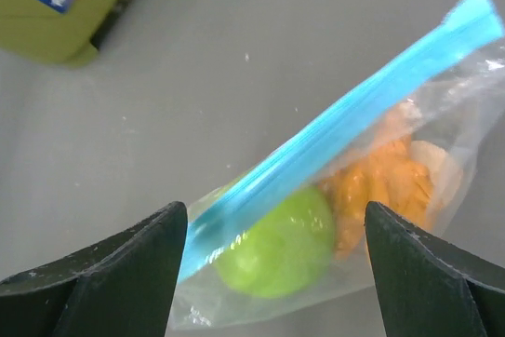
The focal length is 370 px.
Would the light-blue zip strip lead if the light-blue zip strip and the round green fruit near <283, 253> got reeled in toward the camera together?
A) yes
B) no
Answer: A
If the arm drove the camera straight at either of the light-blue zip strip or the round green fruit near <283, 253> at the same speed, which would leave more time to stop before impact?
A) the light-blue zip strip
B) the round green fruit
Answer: B
